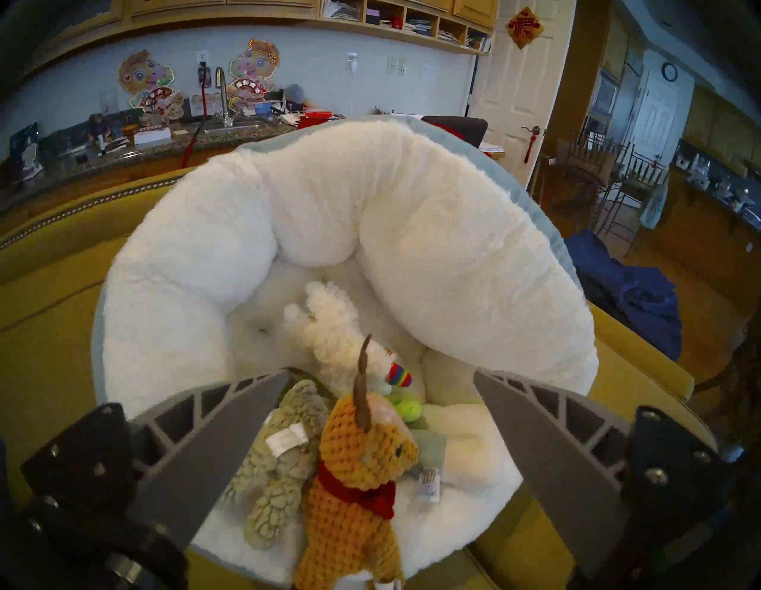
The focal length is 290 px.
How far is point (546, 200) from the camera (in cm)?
308.1
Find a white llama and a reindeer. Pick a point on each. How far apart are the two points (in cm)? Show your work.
White llama: at (334, 326), depth: about 31.6 cm
Reindeer: at (355, 468), depth: about 17.9 cm
Gap across the image: about 8.6 cm
Depth gap = 31.6 - 17.9 = 13.7 cm
Straight-line distance = sqrt(gap across the image^2 + depth gap^2) = sqrt(8.6^2 + 13.7^2) = 16.2 cm
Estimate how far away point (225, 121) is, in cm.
122.1
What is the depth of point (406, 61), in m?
1.800
